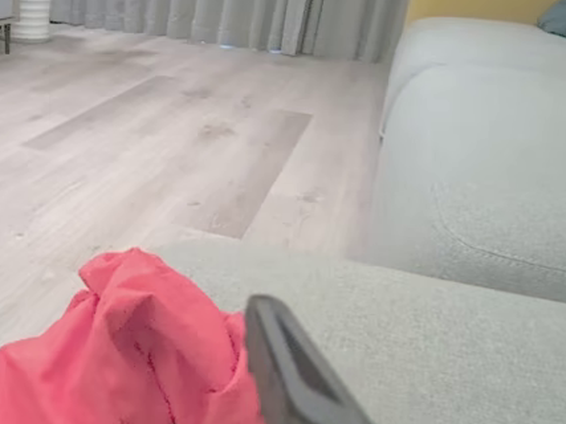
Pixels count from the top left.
Operator: Quick one: depth of the point at [524, 399]? I need it in metres.
Robot: Somewhere near 0.39 metres.
Operator: Quick one: depth of the point at [73, 129]? I need it in metres.
Robot: Somewhere near 2.01 metres.
Operator: Quick one: depth of the point at [493, 76]? I need it in metres.
Robot: Somewhere near 1.52 metres.
Operator: Quick one: depth of the point at [105, 72]? I need it in metres.
Robot: Somewhere near 2.82 metres.
Operator: Quick one: depth of the point at [126, 216]? I need it in metres.
Robot: Somewhere near 1.45 metres.
